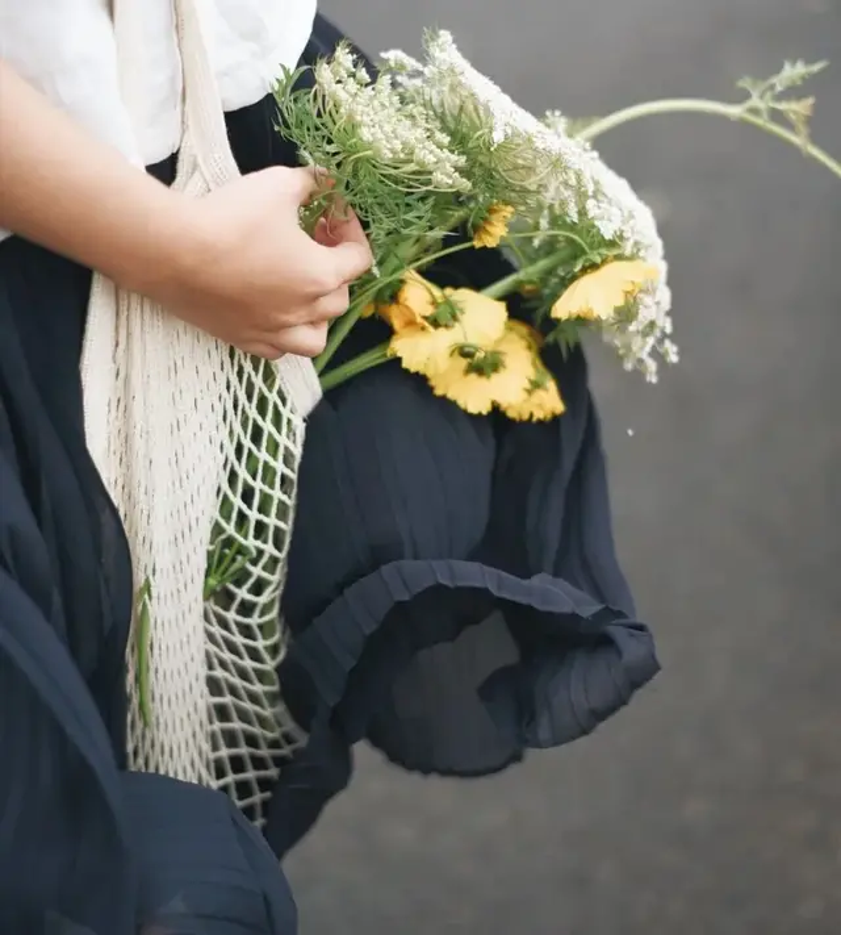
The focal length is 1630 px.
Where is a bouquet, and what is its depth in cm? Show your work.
Pixel: (505, 201)
Opposite edges: (284, 134), (840, 174)
Apparent size = √((840 − 284)² + (174 − 134)²) = 557 px
True size ≈ 27.9 cm
Distance = focal length × true size ÷ apparent size = 1630 × 27.9 ÷ 557 = 81.6 cm
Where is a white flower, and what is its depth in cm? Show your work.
Pixel: (389, 121)
Opposite edges: (319, 62), (468, 190)
Apparent size = √((468 − 319)² + (190 − 62)²) = 196 px
True size ≈ 9.0 cm
Distance = focal length × true size ÷ apparent size = 1630 × 9.0 ÷ 196 = 74.8 cm
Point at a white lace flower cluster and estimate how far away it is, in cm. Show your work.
Pixel: (559, 186)
Opposite edges: (430, 33), (677, 357)
Apparent size = √((677 − 430)² + (357 − 33)²) = 407 px
True size ≈ 20.1 cm
Distance = focal length × true size ÷ apparent size = 1630 × 20.1 ÷ 407 = 80.5 cm
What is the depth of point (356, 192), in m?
0.779
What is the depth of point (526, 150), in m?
0.780
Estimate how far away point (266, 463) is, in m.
0.810
